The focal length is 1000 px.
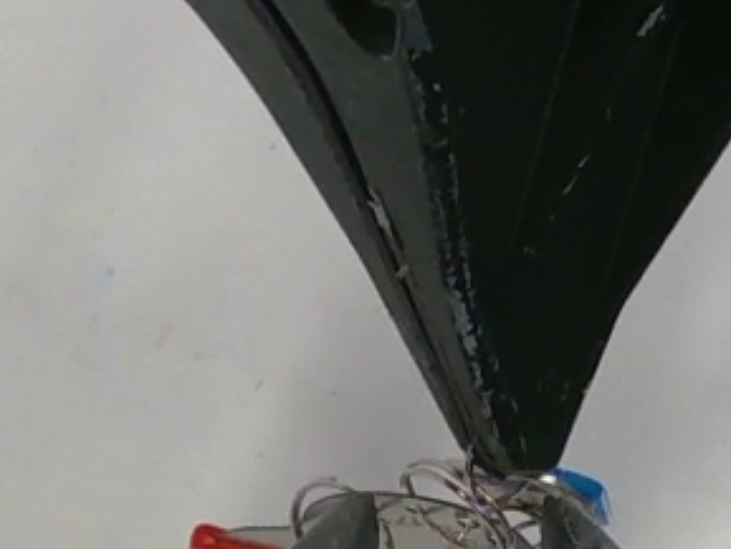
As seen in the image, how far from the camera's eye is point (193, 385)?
0.350 metres

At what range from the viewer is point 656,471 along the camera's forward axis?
295 millimetres

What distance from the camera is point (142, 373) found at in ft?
1.172

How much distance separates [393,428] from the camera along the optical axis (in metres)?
0.324

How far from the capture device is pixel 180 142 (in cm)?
40.3

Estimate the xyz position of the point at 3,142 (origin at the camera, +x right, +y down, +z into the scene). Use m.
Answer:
(-0.145, -0.051, 0.426)

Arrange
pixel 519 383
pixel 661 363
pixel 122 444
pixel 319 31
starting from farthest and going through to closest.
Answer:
pixel 122 444 > pixel 661 363 > pixel 519 383 > pixel 319 31

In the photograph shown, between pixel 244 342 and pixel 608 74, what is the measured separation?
0.248 metres

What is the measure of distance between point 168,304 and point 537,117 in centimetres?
26.4

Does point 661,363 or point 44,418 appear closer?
point 661,363

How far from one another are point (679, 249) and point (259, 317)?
5.79 inches

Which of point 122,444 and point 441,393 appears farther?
point 122,444

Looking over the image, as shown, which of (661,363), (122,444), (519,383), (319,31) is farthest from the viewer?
(122,444)

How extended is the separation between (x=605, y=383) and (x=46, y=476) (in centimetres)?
19.3

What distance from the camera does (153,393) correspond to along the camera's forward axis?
0.353 meters

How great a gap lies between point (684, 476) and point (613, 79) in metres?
0.203

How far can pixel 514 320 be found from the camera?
0.131 m

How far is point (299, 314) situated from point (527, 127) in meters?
0.237

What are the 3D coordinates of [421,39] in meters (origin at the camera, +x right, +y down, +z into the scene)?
(0.006, -0.023, 0.101)

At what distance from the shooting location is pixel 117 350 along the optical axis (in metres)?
0.364

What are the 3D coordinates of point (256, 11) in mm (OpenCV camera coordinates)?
(-11, -28, 113)

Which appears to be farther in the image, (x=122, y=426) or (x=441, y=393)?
(x=122, y=426)

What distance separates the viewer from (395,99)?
0.354 feet
